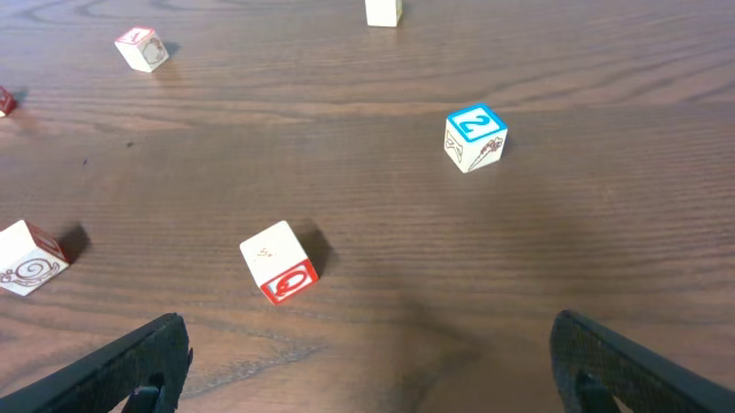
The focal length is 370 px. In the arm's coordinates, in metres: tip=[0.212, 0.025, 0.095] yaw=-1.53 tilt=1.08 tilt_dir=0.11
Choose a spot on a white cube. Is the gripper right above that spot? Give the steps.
White cube: pixel (279, 263)
Where the gripper would land: (392, 410)
Offset right in the picture ≈ -0.056 m
Offset up in the picture ≈ 0.068 m
Picture right, in the arm's axes = (cos(yaw), sin(yaw)) = (cos(-1.53), sin(-1.53)) = (0.041, -0.999)
Picture up, in the arm's axes = (-sin(yaw), cos(yaw)) = (0.999, 0.041)
Move = offset right × picture right + offset up × picture up = -0.056 × (0.041, -0.999) + 0.068 × (0.999, 0.041) = (0.066, 0.059) m
Goal = tip + move = (0.212, 0.025) + (0.066, 0.059) = (0.278, 0.084) m
Distance to move = √(0.066² + 0.059²) = 0.089 m
Lined up (within 0.02 m)? 0.089 ≥ 0.02, so no
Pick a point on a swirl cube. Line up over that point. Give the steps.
Swirl cube: pixel (28, 258)
Where the gripper would land: (392, 410)
Offset right in the picture ≈ -0.216 m
Offset up in the picture ≈ 0.080 m
Picture right, in the arm's axes = (cos(yaw), sin(yaw)) = (cos(-1.53), sin(-1.53)) = (0.041, -0.999)
Picture up, in the arm's axes = (-sin(yaw), cos(yaw)) = (0.999, 0.041)
Move = offset right × picture right + offset up × picture up = -0.216 × (0.041, -0.999) + 0.080 × (0.999, 0.041) = (0.071, 0.219) m
Goal = tip + move = (0.212, 0.025) + (0.071, 0.219) = (0.283, 0.244) m
Distance to move = √(0.071² + 0.219²) = 0.230 m
Already lined up (within 0.02 m)? 0.230 ≥ 0.02, so no
